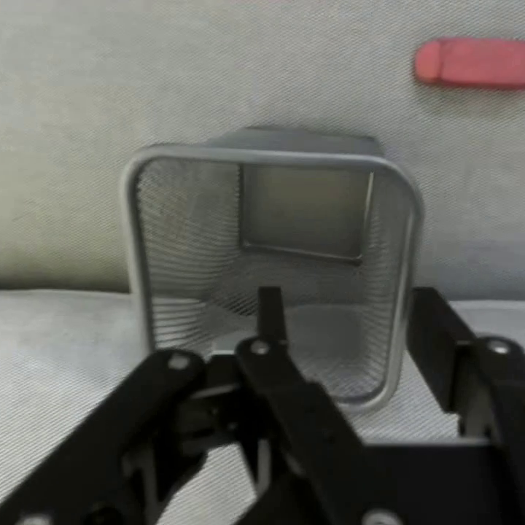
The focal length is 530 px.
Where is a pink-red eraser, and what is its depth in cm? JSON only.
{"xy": [483, 63], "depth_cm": 25.4}
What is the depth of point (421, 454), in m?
0.094
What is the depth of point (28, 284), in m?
0.330
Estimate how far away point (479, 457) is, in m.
0.093
